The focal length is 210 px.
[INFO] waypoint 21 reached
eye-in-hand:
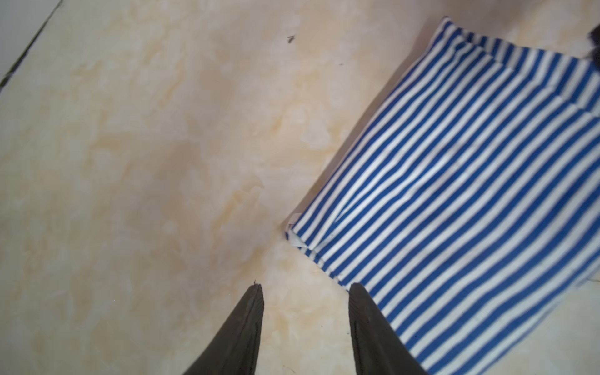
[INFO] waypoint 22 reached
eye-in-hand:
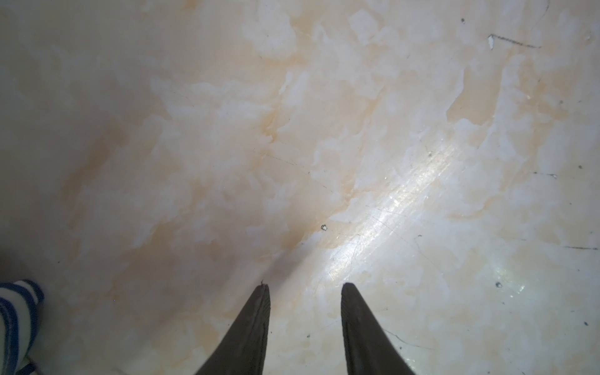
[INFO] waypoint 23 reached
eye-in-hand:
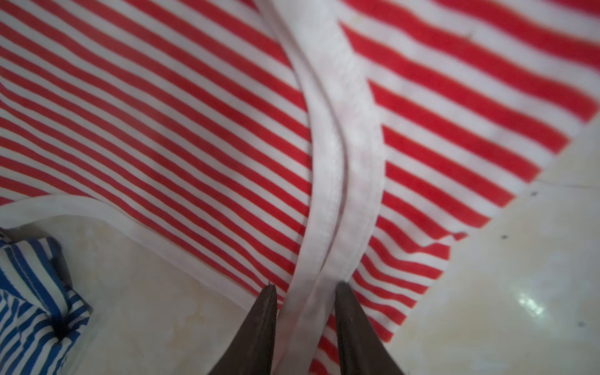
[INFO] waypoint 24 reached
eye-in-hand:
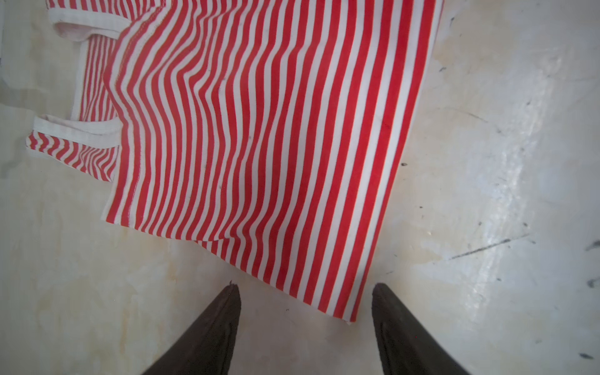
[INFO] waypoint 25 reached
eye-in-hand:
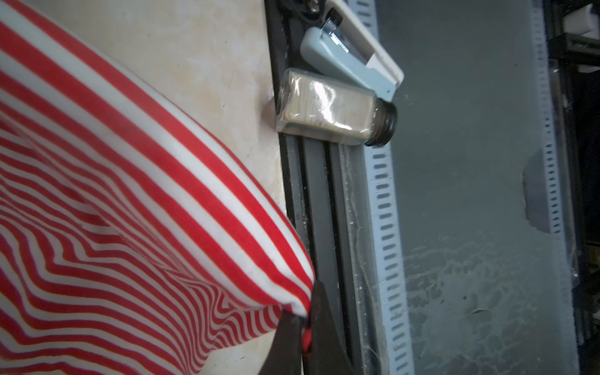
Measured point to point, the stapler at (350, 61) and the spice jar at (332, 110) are 0.06 meters apart.
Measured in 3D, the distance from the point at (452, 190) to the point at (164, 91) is 0.35 meters.
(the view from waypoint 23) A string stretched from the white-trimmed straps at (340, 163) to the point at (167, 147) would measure 0.08 meters.
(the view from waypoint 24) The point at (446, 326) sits 0.11 meters from the camera.
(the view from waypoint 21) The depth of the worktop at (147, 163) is 0.24 meters.
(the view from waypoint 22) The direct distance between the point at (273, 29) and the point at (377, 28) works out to 0.06 meters.
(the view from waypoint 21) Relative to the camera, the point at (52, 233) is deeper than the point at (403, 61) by 0.06 meters.
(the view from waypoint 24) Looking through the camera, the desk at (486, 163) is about 0.10 meters away.
